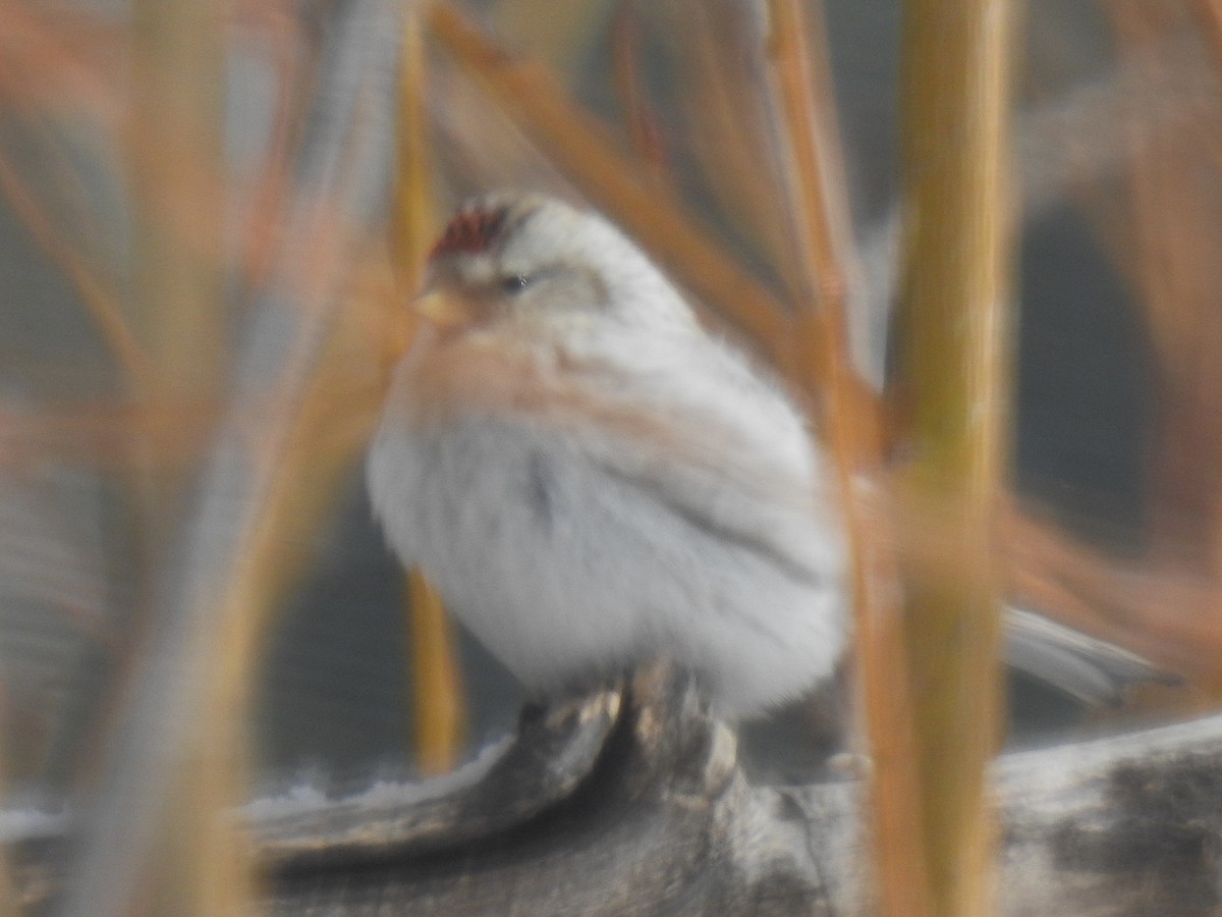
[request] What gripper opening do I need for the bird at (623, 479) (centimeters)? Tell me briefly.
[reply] The bird at (623, 479) measures 5.7 centimeters across.
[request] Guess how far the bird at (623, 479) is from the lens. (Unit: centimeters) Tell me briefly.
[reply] The bird at (623, 479) is at a depth of 38.1 centimeters.
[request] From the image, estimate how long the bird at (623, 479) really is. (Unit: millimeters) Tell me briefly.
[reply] Physically, the bird at (623, 479) is about 118 millimeters in length.
